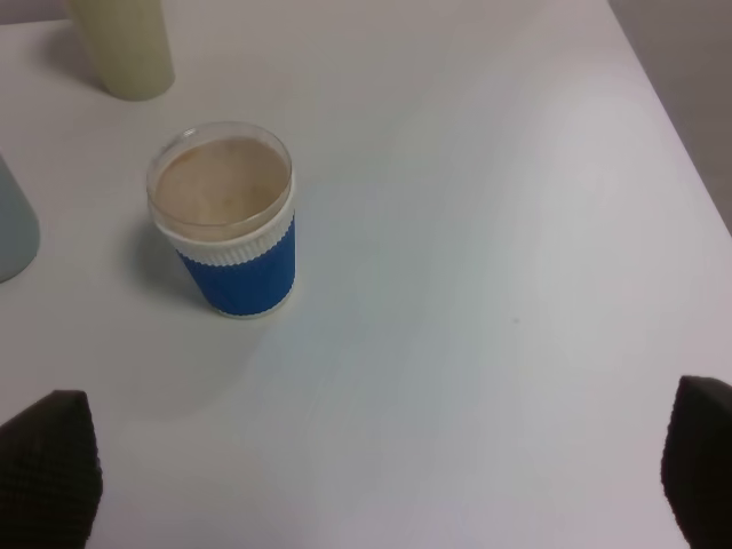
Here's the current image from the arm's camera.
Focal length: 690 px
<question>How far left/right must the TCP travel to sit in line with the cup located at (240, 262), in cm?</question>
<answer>Maybe 6.5 cm to the left.</answer>
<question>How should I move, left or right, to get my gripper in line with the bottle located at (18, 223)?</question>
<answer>Left for the bottle located at (18, 223).</answer>
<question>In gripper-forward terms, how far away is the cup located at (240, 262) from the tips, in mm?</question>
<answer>Close to 223 mm.</answer>
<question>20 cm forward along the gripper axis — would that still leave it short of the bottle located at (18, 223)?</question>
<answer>yes</answer>
